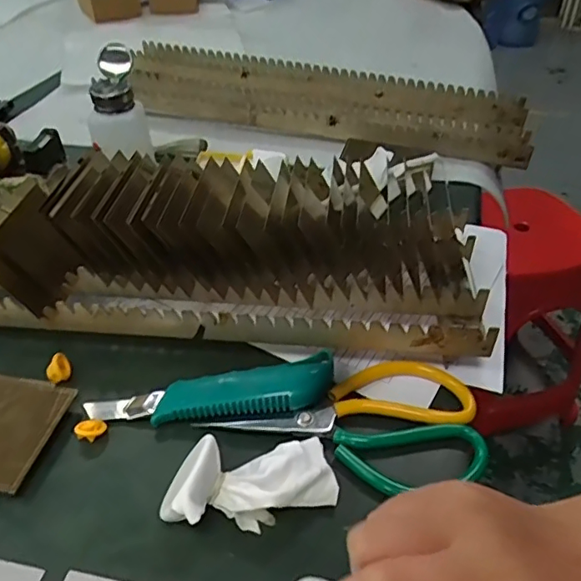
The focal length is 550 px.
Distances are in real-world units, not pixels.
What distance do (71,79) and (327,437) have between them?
26.78 inches

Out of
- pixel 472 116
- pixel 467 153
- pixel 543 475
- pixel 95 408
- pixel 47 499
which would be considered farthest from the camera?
pixel 543 475

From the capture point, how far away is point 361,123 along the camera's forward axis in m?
0.658

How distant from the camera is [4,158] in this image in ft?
1.830

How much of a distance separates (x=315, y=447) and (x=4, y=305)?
0.255 meters

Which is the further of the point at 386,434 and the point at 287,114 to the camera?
the point at 287,114

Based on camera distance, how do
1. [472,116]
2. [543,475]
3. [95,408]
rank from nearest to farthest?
[95,408]
[472,116]
[543,475]

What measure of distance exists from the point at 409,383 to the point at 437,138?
0.333 m

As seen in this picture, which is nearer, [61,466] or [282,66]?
[61,466]

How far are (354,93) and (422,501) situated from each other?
1.966 ft

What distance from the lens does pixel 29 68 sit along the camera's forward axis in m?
0.867

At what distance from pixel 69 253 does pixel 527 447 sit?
1.056 m

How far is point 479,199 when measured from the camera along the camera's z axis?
24.15 inches

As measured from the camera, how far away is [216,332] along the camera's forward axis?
421 mm

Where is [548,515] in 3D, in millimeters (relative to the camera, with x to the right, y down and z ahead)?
(109, 95, 233)

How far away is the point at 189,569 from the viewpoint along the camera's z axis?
31.4 cm

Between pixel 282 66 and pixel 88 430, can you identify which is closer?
pixel 88 430

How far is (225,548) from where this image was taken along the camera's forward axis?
12.73 inches

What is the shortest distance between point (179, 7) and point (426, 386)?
0.925 m

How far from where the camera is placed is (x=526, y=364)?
126.0 centimetres

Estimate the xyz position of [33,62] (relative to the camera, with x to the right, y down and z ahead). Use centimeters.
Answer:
(-41.0, -36.5, 88.3)

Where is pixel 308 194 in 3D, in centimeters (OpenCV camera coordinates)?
(1.5, -8.3, 47.5)

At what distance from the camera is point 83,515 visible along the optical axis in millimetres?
340
